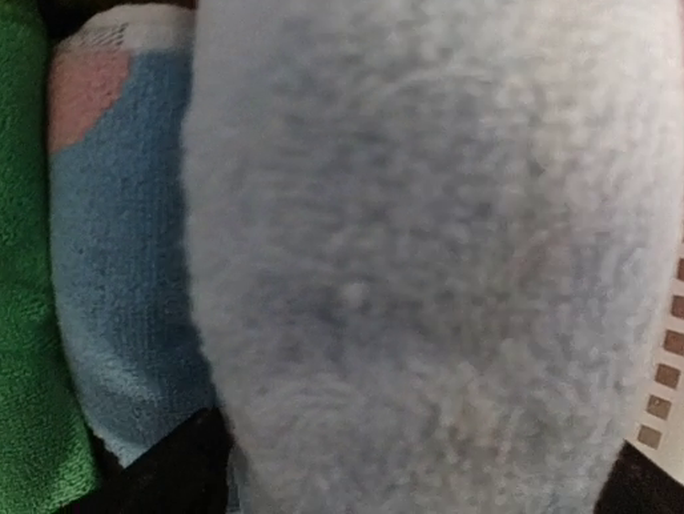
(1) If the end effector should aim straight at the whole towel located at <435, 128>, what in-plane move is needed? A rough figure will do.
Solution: Right: 0.00 m, up: 0.07 m
